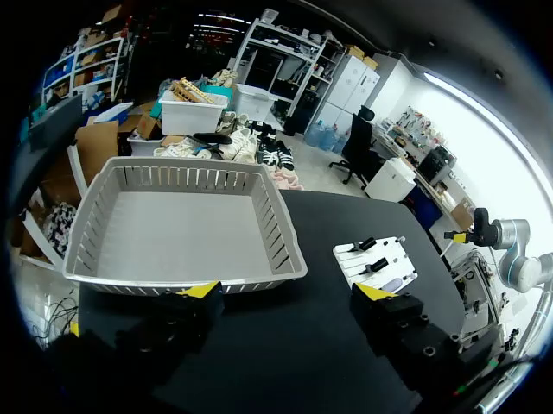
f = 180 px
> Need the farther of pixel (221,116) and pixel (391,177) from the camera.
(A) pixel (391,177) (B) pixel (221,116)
(A) pixel (391,177)
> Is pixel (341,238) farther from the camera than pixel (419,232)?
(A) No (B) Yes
(A) No
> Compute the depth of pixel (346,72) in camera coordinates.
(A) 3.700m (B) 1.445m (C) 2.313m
(C) 2.313m
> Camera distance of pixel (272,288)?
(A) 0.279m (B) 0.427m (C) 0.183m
(A) 0.279m
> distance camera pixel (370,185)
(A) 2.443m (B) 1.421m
(A) 2.443m
